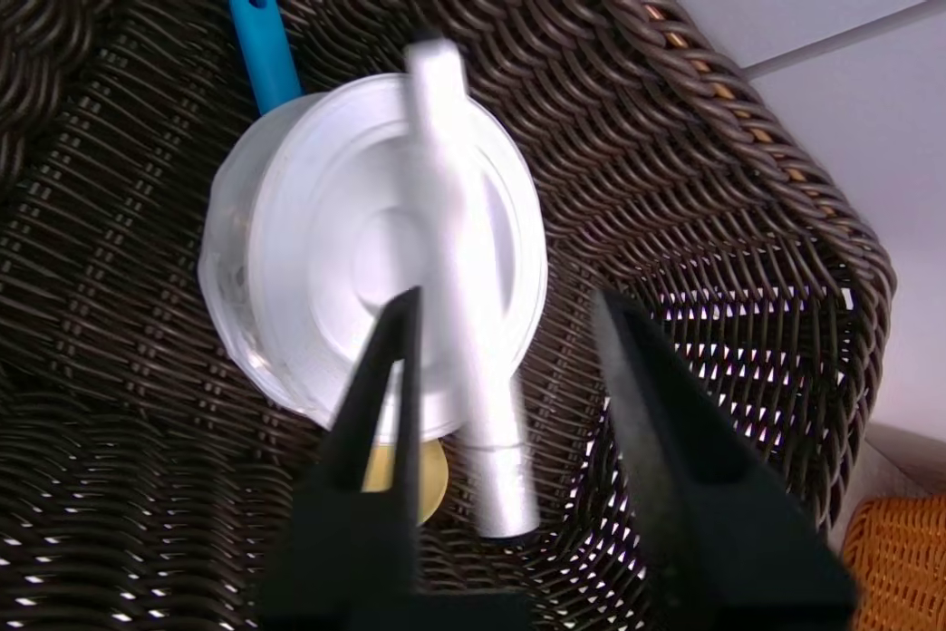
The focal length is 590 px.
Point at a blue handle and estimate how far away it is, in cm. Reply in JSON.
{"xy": [267, 28], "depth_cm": 18.4}
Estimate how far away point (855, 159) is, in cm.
18.3
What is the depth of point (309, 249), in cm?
15.8
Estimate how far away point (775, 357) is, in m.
0.232
